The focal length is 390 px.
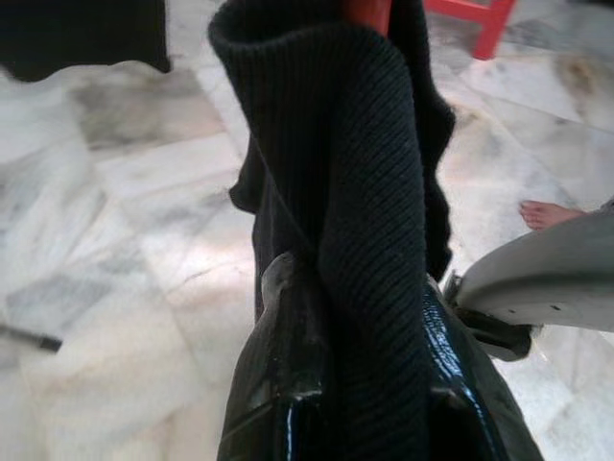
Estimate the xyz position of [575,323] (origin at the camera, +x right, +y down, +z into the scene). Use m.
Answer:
(0.205, 0.071, 0.299)

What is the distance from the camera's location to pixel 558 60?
1.101 meters

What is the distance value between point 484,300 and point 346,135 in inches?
13.43

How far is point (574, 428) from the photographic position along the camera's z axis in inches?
28.79

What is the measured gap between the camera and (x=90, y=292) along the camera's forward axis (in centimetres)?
77.1

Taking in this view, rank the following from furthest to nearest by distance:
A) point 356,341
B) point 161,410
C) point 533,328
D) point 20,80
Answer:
point 20,80
point 161,410
point 533,328
point 356,341

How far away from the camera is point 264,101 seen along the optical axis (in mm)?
67

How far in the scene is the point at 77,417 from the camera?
2.211 ft

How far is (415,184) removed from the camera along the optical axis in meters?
0.062

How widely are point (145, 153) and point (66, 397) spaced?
1.746 feet

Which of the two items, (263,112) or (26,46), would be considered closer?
(263,112)

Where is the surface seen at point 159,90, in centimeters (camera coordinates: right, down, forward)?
(-39.0, -36.3, 99.3)

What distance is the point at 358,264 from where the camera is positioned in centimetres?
6.1

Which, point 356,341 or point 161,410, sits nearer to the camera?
point 356,341

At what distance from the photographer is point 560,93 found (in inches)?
41.17

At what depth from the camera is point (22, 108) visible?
954mm

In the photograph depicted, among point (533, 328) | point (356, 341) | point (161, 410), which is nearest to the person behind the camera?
point (356, 341)

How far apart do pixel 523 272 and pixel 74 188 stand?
90.8 centimetres

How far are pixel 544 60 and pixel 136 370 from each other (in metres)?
1.299

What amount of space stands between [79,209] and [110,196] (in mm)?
71

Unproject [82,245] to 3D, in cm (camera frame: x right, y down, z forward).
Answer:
(-48.2, 2.9, 81.4)

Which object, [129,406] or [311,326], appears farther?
[129,406]

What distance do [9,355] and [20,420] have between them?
4.71 inches
